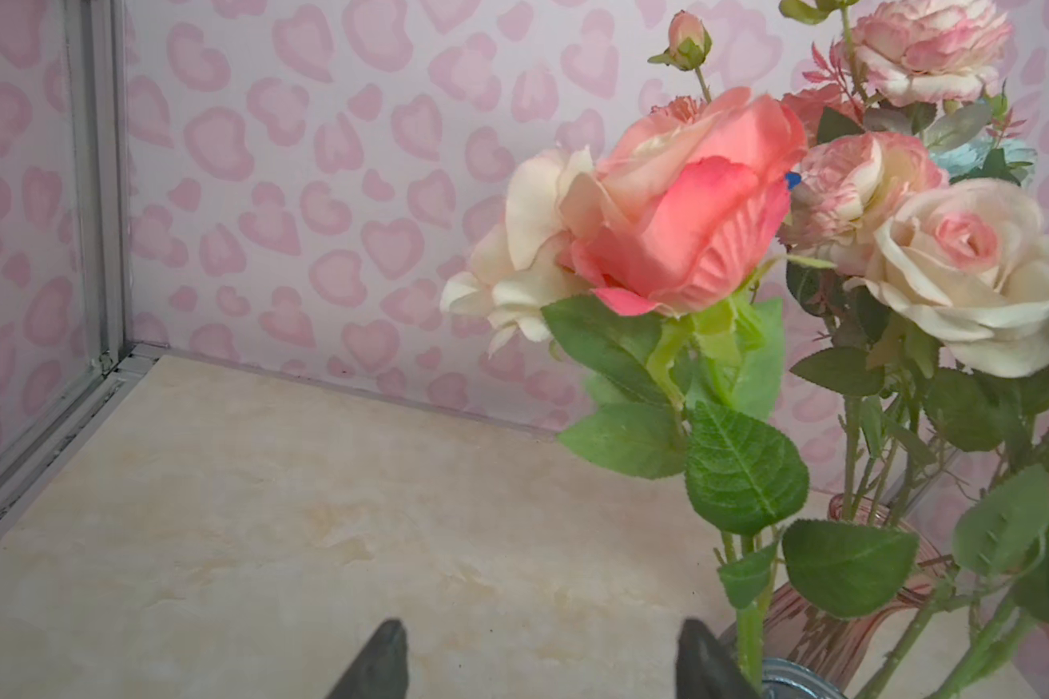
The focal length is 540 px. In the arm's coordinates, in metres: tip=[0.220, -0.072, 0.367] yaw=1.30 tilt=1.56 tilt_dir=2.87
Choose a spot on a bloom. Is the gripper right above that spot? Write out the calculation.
Bloom: at (965, 268)
Spot straight below the gripper: below the image
Error right in the image ≈ 0.161 m
Error up in the image ≈ 0.148 m
Image right, in the arm's axes = (cos(yaw), sin(yaw)) = (cos(1.30), sin(1.30)) = (0.267, 0.964)
Image up, in the arm's axes = (-sin(yaw), cos(yaw)) = (-0.964, 0.267)
Move = error right × image right + error up × image up = 0.161 × (0.267, 0.964) + 0.148 × (-0.964, 0.267) = (-0.100, 0.195) m
Goal = tip + move = (0.220, -0.072) + (-0.100, 0.195) = (0.120, 0.123) m
Distance to move = √((-0.100)² + 0.195²) = 0.219 m
Lined up (within 0.02 m)? 0.219 ≥ 0.02, so no
